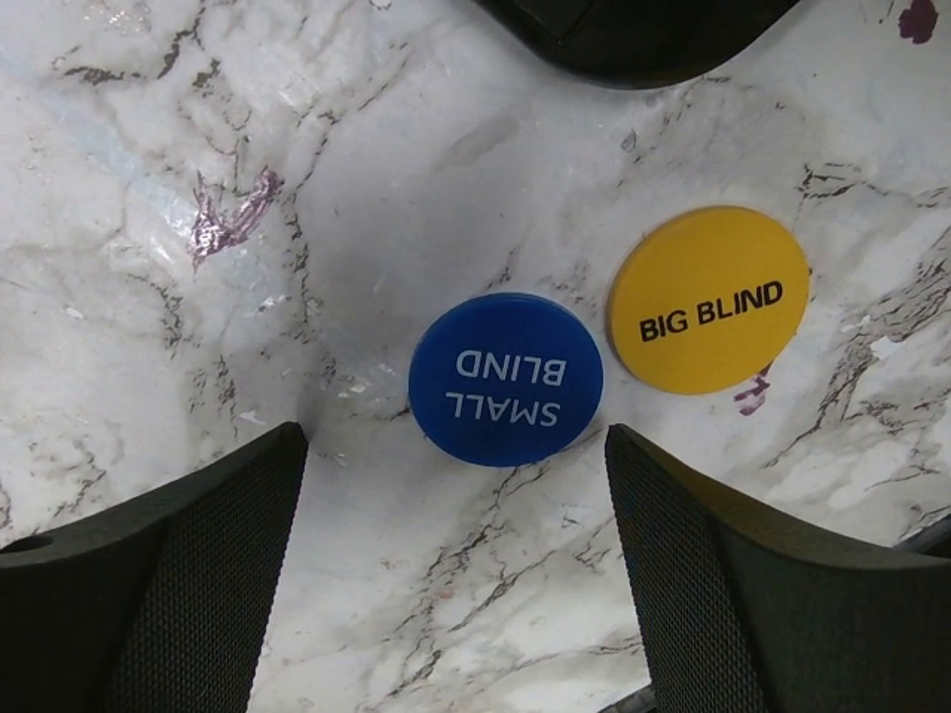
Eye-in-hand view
Query: What would you say the width of the yellow disc located at (x=711, y=293) is in meters? No need to be exact. Just the number.
Result: 0.05
Query: Let's figure out how wide the blue disc located at (x=507, y=372) is. Answer in meters. No need to be exact. Just the number.
Result: 0.05
Query: How far back from the lens is the blue disc located at (x=507, y=372) in meters? No need to be exact. Just the number.
Result: 0.14
